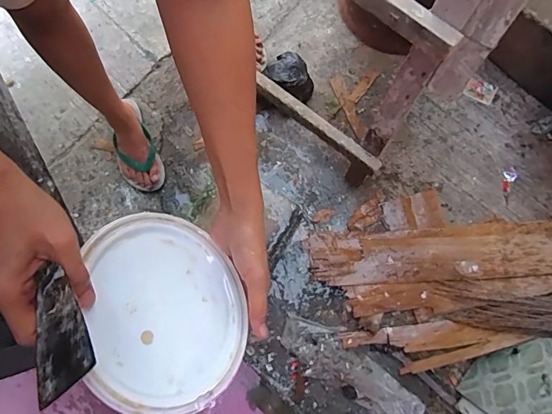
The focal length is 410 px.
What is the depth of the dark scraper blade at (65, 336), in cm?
29.2
